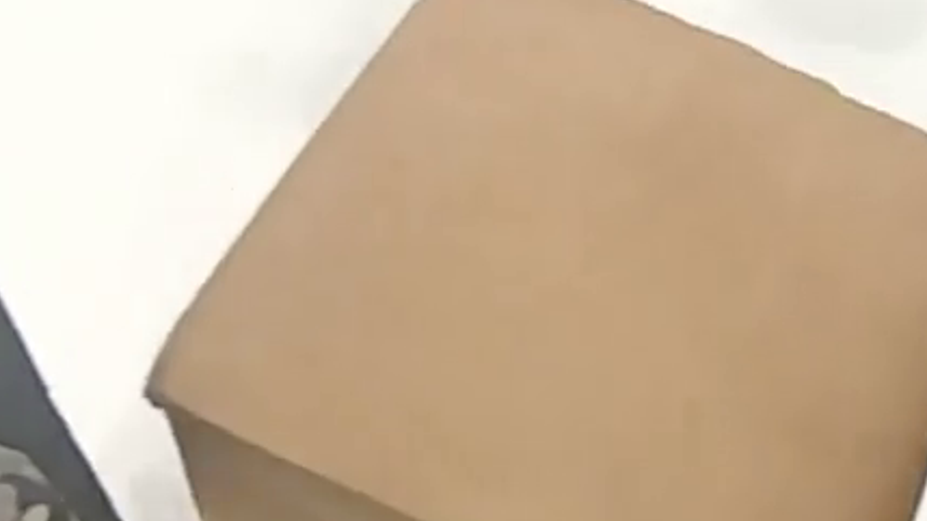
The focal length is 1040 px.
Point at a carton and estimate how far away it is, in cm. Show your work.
Position in the image: (597, 334)
Opposite edges: (245, 229), (913, 519)
Size in the image = √((913 − 245)² + (519 − 229)²) = 728 px
Real size ≈ 7.5 cm
Depth = focal length × real size / size in the image = 1040 × 7.5 / 728 = 10.7 cm
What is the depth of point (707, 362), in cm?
10.6
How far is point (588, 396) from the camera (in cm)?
10.2
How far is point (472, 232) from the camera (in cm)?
11.0
